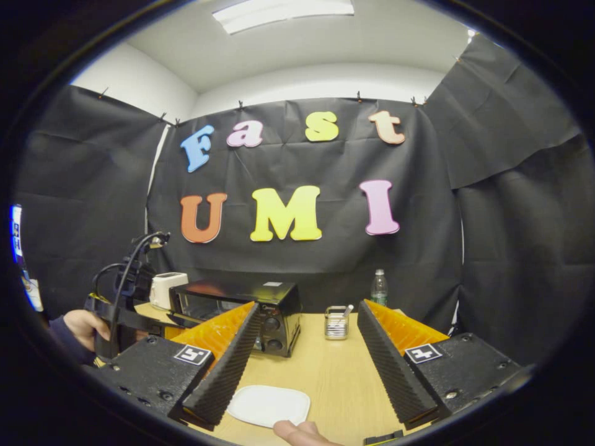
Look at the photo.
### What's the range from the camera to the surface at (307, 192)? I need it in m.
approximately 1.026 meters

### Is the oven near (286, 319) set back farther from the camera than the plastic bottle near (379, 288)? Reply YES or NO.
NO

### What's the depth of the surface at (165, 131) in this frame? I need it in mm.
approximately 1280 millimeters

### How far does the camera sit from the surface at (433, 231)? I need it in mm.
approximately 783 millimeters

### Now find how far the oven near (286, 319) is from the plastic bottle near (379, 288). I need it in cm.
approximately 36.4 centimeters

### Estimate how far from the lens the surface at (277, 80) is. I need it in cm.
approximately 167.9 centimeters

